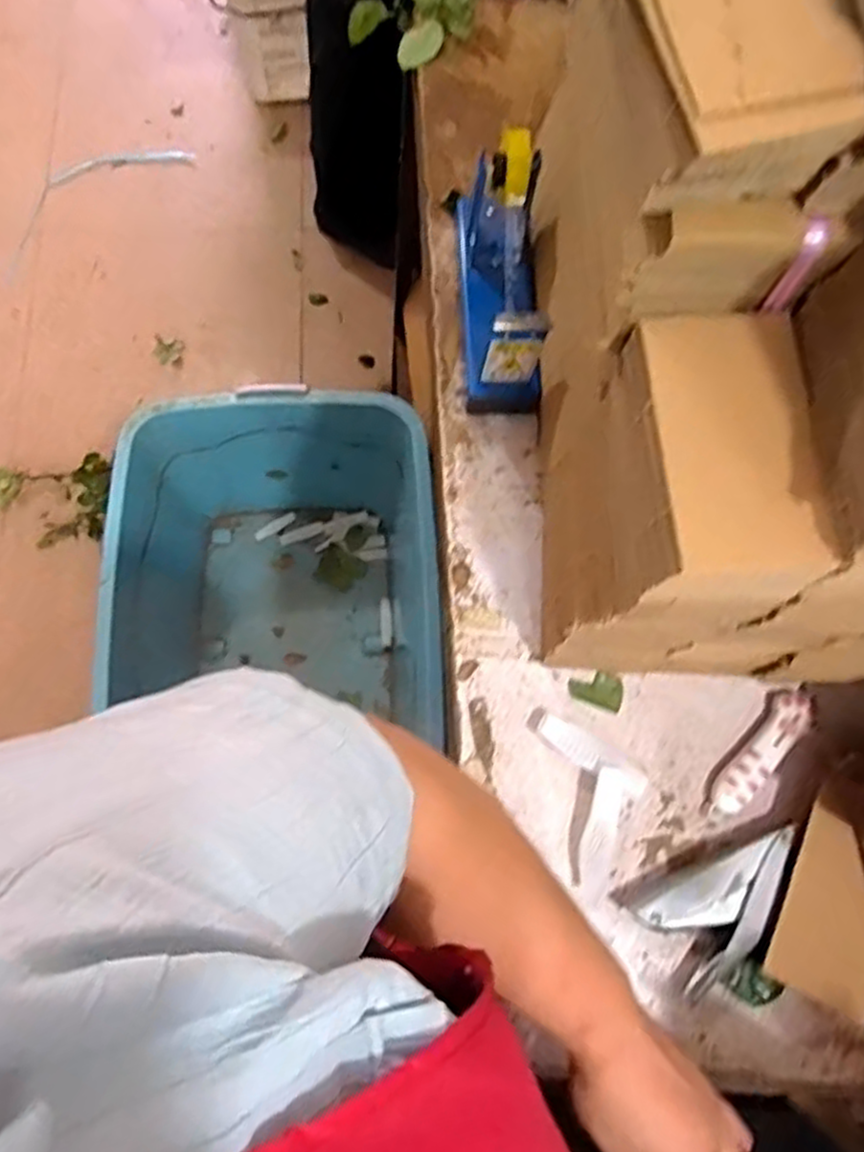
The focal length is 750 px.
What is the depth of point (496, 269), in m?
0.599
